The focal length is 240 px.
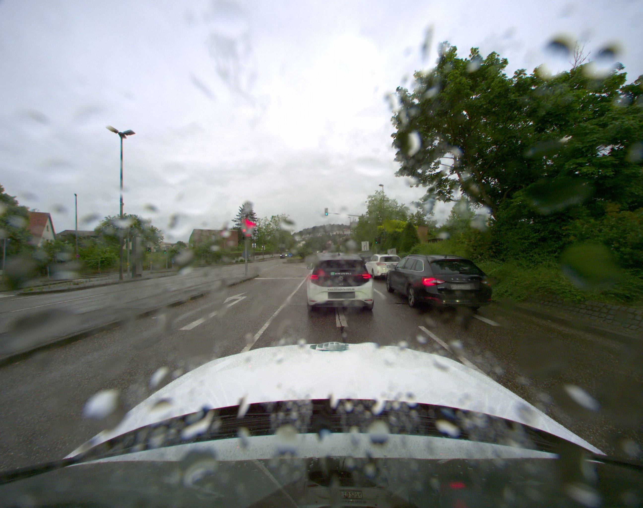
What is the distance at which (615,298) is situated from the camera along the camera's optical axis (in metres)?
5.50

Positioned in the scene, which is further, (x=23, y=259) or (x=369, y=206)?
(x=369, y=206)

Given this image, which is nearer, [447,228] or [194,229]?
[447,228]

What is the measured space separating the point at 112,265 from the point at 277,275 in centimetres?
3066

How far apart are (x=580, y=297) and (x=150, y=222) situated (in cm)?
9252

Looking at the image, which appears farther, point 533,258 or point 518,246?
point 518,246

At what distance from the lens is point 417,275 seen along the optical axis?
6.10 metres

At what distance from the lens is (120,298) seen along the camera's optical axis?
902 centimetres

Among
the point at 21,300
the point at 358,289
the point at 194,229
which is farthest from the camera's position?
the point at 194,229

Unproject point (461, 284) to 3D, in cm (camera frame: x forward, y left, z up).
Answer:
(563, -317, -74)

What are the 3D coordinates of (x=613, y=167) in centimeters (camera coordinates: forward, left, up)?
(694, -830, 241)

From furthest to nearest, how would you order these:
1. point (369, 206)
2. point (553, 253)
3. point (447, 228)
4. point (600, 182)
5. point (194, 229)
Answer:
point (194, 229), point (369, 206), point (447, 228), point (553, 253), point (600, 182)

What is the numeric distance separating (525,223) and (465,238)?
3274 millimetres

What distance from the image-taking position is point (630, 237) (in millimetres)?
5967

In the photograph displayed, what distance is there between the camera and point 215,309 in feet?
21.9

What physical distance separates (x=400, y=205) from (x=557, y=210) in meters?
50.6

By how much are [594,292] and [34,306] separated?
53.1 ft

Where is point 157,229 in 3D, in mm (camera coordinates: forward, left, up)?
(72806, 50967, 6862)

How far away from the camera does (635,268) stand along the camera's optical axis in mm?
5912

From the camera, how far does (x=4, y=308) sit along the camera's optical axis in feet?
25.8

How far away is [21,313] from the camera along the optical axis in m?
6.87

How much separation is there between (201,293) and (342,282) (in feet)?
19.0

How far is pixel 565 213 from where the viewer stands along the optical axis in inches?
314
